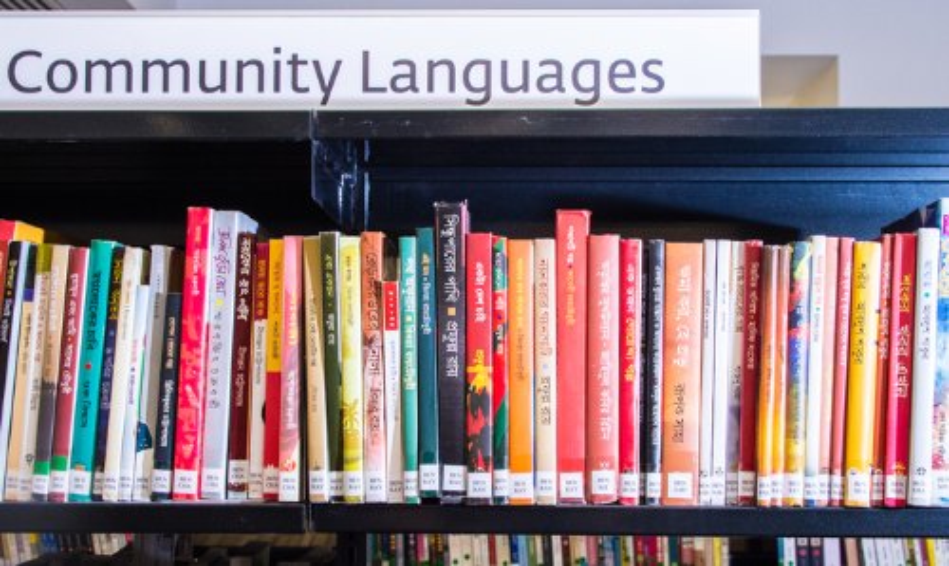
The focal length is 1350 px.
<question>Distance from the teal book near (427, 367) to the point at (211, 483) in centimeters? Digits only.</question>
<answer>20.2</answer>
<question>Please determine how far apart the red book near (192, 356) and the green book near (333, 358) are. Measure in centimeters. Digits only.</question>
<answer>11.9</answer>
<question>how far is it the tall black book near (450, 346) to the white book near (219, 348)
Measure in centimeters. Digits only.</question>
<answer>19.4</answer>
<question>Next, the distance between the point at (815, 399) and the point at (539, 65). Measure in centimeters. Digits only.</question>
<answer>36.0</answer>
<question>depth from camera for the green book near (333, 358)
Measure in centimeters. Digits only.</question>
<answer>110.4</answer>
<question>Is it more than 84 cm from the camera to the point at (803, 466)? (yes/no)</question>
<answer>Yes.</answer>
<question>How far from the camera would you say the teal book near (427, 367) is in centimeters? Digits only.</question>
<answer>110.1</answer>
